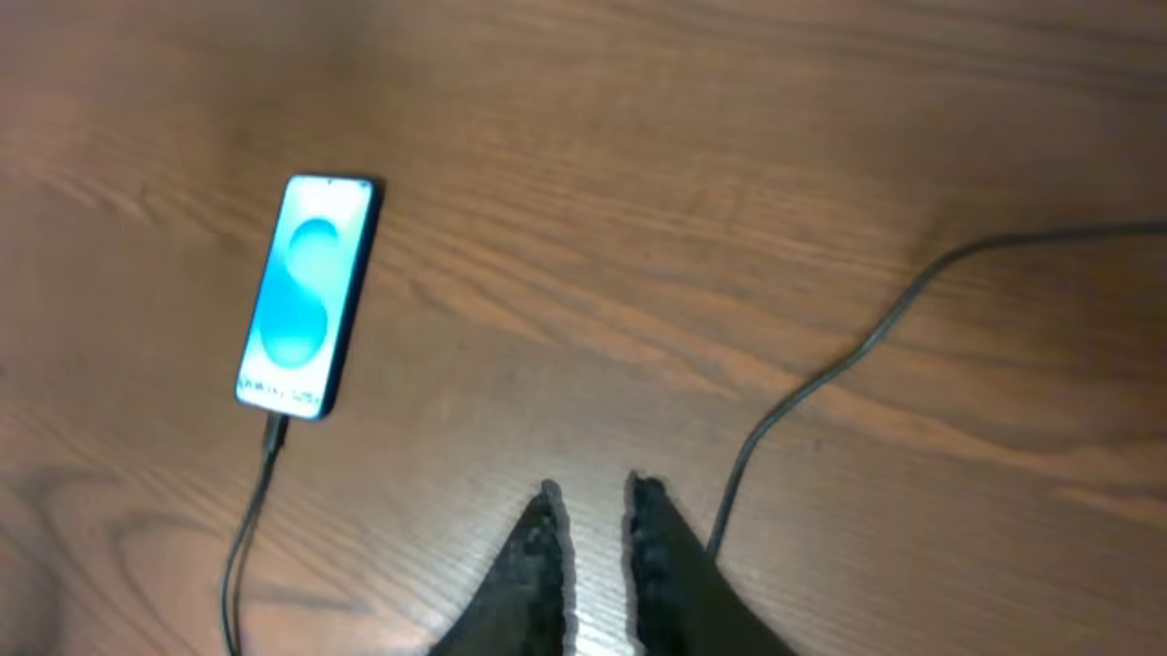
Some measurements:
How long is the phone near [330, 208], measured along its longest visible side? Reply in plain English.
The actual length of the phone near [330, 208] is close to 15.7 cm.
